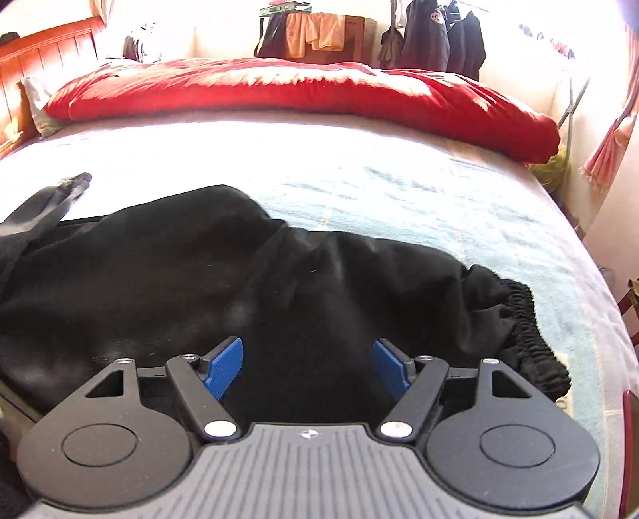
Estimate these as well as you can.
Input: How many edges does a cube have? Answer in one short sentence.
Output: A cube has twelve edges.
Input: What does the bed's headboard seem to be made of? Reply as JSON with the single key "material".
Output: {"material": "wood"}
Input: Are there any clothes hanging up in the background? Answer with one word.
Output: Yes
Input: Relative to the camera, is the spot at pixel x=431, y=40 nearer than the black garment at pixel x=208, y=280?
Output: No
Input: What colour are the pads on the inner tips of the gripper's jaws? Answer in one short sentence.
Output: The pads on the jaw tips are blue.
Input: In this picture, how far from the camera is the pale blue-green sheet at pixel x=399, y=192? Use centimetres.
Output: 38.0 cm
